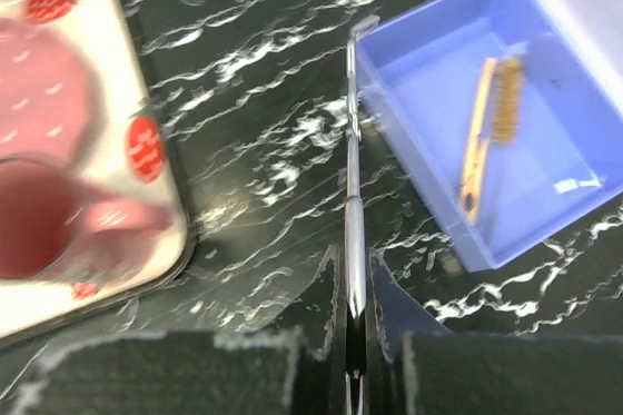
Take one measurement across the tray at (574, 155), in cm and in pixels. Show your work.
Real span: about 17.6 cm
Edges: (405, 168), (578, 61)
Apparent span = sqrt((578 - 405)^2 + (168 - 61)^2) = 203 px
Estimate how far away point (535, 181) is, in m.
0.42
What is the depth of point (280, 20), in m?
0.46
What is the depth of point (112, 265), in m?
0.34
